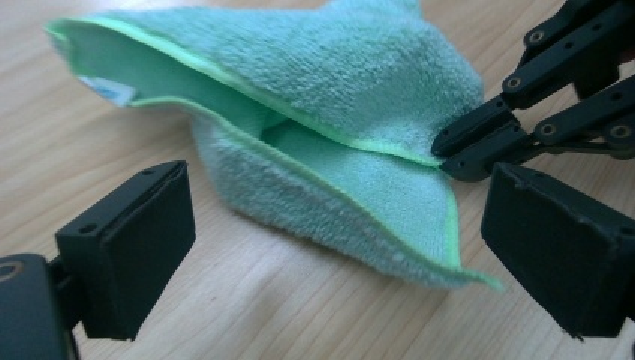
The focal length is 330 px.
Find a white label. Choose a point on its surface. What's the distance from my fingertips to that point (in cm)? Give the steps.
Where the fingertips would meet: at (332, 166), depth ~ 10.8 cm
White label: at (120, 93), depth ~ 16.2 cm
Ahead = object depth - fingertip depth = 16.2 - 10.8 = 5.4 cm
Right of the fingertips ~ -10.4 cm
Down from the fingertips ~ -3.9 cm
Total distance = sqrt(ahead**2 + right**2 + down**2) = sqrt(5.4**2 + (-10.4)**2 + (-3.9)**2) = 12.4 cm
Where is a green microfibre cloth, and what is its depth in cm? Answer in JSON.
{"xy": [321, 92], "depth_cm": 14.9}
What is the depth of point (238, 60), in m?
0.139
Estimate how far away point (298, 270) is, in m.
0.160
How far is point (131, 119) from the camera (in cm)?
19.8
